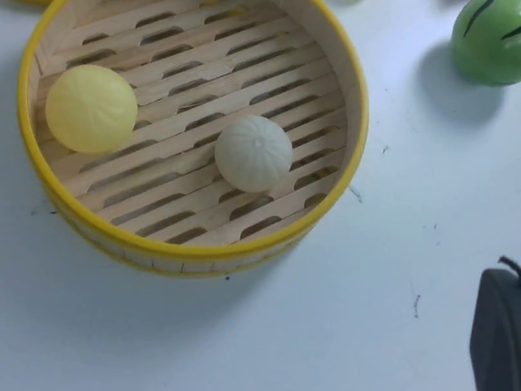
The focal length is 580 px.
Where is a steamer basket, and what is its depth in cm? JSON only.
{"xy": [185, 251], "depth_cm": 33.0}
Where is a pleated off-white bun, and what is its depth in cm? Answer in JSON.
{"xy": [254, 152], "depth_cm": 36.8}
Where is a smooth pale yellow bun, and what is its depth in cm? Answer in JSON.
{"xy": [89, 109], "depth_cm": 35.1}
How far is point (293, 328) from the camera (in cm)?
39.5
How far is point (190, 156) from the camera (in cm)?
39.2
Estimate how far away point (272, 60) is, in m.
0.43
